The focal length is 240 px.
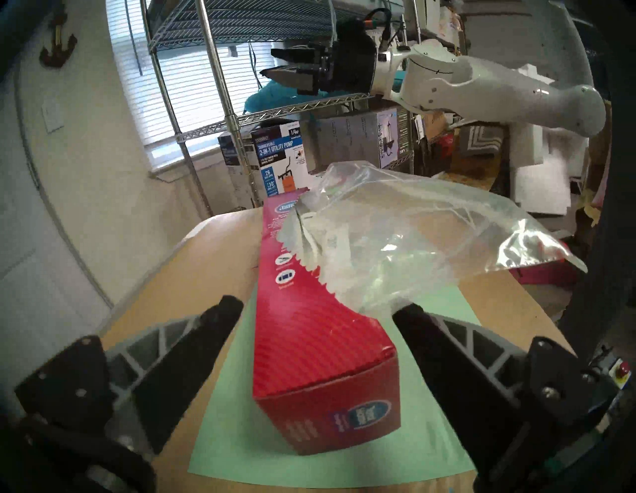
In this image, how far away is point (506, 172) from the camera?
6.366 feet

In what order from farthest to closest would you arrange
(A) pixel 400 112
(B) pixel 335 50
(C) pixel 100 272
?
(A) pixel 400 112, (C) pixel 100 272, (B) pixel 335 50

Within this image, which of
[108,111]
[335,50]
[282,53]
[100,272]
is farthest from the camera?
[100,272]

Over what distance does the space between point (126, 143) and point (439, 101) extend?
1.060 m

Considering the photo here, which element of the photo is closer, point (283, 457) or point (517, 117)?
point (283, 457)

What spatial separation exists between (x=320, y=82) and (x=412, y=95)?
0.152m

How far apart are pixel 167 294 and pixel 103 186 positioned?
0.828m

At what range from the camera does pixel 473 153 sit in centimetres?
180.4

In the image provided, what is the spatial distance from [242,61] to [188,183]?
720mm

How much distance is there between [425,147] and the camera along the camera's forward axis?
170.4 centimetres

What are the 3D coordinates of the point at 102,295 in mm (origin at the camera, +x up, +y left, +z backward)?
(-204, 908, -885)

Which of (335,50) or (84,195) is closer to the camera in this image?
(335,50)

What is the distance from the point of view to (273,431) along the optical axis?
150 millimetres

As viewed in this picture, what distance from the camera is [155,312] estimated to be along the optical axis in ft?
0.939

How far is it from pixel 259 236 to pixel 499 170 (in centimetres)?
239.1

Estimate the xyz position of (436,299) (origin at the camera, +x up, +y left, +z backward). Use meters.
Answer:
(-0.048, -0.110, -0.213)

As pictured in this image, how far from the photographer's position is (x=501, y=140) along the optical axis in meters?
1.678

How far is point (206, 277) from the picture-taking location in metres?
0.338

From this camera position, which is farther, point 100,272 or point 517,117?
point 100,272

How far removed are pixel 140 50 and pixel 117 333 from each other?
114.5 centimetres

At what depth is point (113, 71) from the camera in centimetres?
68.7

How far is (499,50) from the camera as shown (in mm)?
2864

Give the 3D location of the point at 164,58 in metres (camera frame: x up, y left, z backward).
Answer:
(0.805, 0.651, -0.842)
